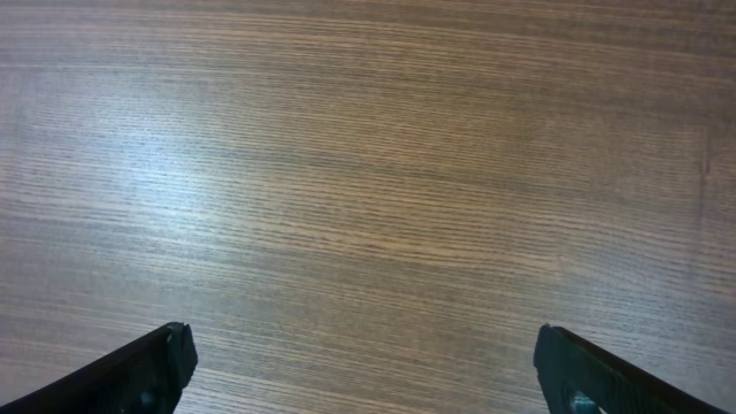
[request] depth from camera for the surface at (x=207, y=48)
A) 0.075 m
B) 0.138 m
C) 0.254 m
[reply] C) 0.254 m
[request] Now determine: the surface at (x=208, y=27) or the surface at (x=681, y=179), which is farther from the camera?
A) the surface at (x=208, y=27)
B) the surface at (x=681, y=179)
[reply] A) the surface at (x=208, y=27)
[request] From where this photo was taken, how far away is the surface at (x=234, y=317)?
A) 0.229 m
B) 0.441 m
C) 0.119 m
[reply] A) 0.229 m
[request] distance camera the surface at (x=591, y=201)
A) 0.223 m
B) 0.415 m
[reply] A) 0.223 m
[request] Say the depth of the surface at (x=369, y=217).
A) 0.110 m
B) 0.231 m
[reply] B) 0.231 m
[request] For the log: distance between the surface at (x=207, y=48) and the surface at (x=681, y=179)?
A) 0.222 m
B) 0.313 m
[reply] B) 0.313 m
